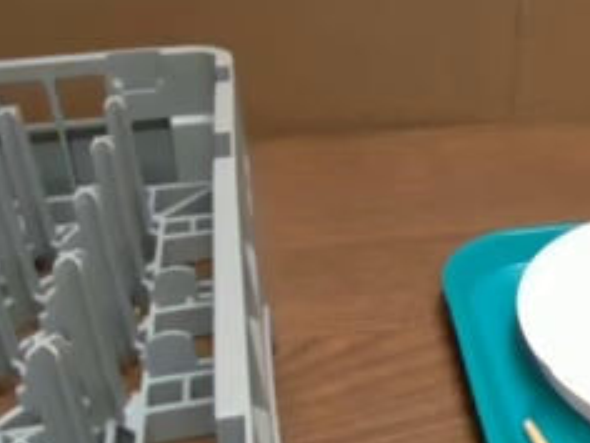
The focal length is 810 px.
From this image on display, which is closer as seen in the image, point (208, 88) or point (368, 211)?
point (208, 88)

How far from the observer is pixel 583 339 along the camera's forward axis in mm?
362

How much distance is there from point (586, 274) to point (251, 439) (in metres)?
0.25

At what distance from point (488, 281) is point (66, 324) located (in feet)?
0.72

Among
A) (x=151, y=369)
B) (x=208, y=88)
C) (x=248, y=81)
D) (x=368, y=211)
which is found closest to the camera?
(x=151, y=369)

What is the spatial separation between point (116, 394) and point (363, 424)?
10.2cm

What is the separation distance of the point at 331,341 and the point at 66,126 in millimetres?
214

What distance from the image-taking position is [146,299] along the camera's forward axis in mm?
432

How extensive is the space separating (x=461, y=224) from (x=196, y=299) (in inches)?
6.74

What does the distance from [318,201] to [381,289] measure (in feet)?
0.36

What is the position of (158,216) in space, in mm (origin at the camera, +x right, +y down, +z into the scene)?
(-73, -3, 473)

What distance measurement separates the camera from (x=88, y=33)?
0.59 meters

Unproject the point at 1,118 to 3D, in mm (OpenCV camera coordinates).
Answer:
(-159, -57, 484)

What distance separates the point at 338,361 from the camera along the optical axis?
0.39 m

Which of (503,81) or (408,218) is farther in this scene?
(503,81)

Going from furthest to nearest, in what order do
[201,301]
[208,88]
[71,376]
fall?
[208,88]
[201,301]
[71,376]

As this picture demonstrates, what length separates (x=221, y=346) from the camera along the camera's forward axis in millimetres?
239

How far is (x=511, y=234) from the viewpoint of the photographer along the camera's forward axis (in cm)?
43.4

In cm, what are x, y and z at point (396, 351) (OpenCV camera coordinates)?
(5.0, 6.3, 38.9)

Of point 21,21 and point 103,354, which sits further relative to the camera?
point 21,21

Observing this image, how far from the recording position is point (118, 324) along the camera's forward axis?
37.4cm

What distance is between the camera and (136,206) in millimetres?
458

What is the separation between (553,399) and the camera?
13.47 inches
